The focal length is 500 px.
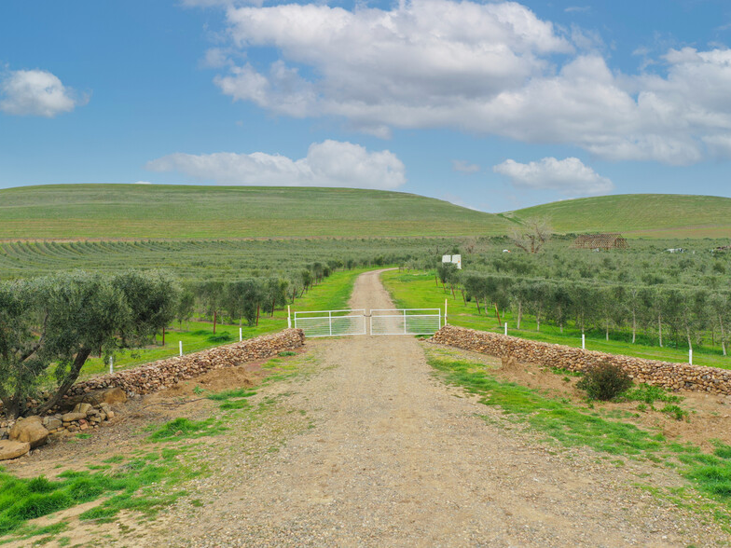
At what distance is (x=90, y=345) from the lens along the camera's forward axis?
1427cm

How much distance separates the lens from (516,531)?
771cm

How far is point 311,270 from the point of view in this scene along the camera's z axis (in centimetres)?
5514

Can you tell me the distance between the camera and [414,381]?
1792 cm

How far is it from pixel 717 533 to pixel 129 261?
76340mm

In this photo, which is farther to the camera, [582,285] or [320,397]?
[582,285]

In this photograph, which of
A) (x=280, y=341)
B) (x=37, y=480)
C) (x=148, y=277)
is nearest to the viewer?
(x=37, y=480)

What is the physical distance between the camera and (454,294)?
43690 mm

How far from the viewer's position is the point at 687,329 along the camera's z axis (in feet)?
69.1

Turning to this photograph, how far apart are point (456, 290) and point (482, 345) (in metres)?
24.3

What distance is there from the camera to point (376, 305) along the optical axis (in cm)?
3568

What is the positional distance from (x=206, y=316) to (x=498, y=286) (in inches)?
765

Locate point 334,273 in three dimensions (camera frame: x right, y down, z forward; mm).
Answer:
(-4542, -41, 72950)

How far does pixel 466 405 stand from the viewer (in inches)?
584

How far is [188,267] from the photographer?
60393 millimetres

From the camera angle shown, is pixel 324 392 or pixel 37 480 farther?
pixel 324 392

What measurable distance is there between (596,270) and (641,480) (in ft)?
124

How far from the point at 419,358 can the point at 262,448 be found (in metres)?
11.4

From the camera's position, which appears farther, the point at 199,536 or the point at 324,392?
the point at 324,392

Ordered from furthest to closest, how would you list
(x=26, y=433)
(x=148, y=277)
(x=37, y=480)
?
(x=148, y=277)
(x=26, y=433)
(x=37, y=480)

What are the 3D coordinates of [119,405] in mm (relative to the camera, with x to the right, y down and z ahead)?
(-7626, 4108, 15669)

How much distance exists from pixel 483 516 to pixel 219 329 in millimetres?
24061

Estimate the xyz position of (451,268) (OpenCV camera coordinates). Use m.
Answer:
(8.24, -0.47, 46.93)
